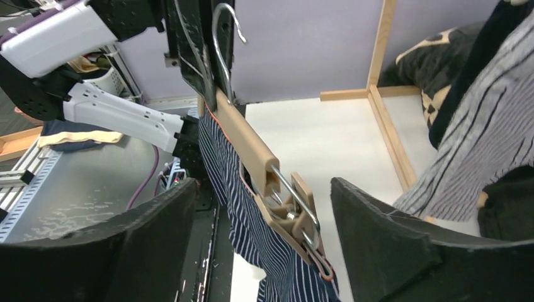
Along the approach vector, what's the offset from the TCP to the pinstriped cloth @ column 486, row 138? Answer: 0.020m.
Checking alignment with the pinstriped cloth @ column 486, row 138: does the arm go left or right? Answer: Right.
